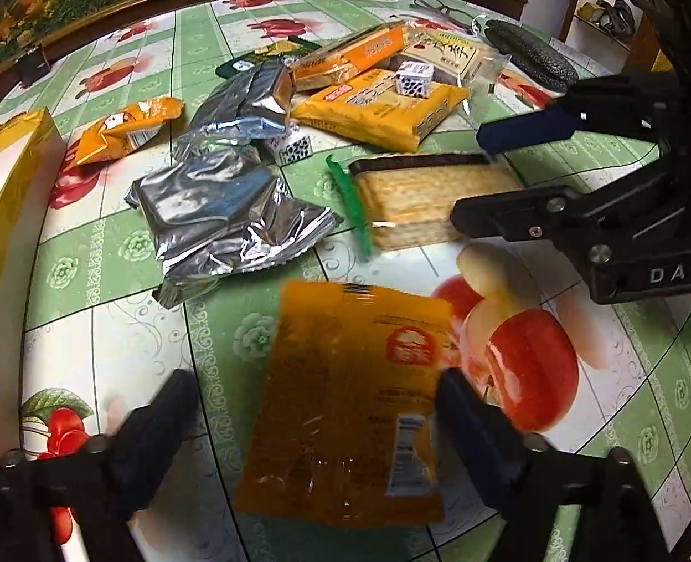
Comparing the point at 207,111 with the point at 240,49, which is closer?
the point at 207,111

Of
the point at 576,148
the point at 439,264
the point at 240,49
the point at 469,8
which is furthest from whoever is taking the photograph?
the point at 469,8

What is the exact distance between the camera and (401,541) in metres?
0.090

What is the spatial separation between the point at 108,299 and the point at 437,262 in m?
0.150

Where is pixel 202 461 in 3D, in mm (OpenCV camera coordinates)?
(-48, 63, 99)

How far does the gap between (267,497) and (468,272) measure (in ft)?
0.399

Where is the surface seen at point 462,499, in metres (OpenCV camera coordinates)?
(0.043, 0.077, 0.098)

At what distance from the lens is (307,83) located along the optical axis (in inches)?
7.74

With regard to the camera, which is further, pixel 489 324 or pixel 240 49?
pixel 240 49

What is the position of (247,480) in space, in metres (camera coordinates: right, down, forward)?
(-0.030, 0.064, 0.093)

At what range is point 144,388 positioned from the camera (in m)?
0.110

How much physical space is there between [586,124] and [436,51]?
0.454 ft

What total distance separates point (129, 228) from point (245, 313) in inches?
3.32

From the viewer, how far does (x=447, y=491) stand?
100 mm

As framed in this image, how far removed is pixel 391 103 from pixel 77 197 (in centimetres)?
20.1

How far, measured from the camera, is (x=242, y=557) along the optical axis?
8.3cm

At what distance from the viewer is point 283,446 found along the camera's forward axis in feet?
0.321

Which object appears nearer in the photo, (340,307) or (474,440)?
(474,440)

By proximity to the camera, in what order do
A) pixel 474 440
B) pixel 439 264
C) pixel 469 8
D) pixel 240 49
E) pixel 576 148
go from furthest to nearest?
pixel 469 8 → pixel 240 49 → pixel 576 148 → pixel 439 264 → pixel 474 440

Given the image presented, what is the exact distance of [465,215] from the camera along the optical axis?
129mm

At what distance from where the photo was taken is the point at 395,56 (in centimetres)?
22.0

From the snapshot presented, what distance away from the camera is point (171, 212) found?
12.2 centimetres

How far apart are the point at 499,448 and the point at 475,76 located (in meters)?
0.248
